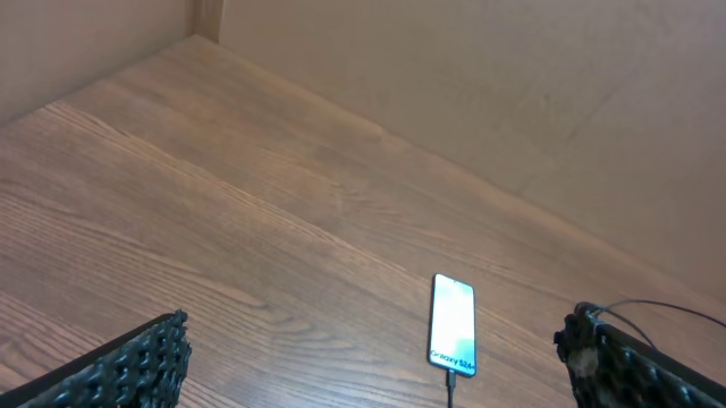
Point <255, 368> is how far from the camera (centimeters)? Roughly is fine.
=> 44 centimeters
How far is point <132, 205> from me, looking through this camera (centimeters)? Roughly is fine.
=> 52 centimeters
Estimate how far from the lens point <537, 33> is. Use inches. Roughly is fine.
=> 27 inches
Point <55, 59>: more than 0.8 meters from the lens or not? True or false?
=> False
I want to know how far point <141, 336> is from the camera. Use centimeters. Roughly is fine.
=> 8 centimeters
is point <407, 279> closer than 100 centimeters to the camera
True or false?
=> True
